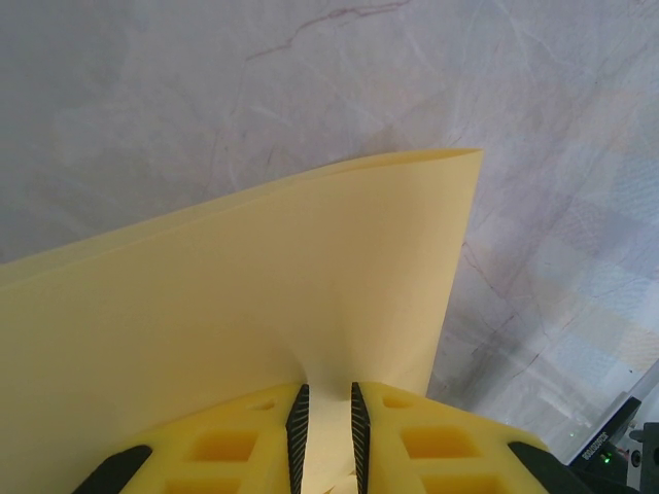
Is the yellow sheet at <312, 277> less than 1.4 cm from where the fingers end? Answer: No
